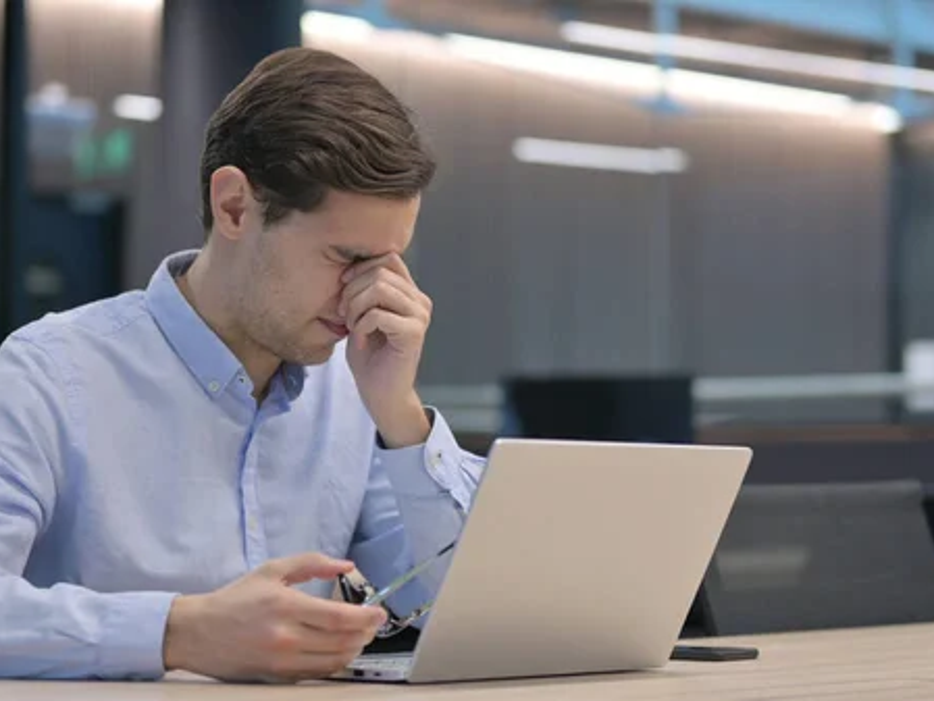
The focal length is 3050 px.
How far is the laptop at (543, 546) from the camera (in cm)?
265.3
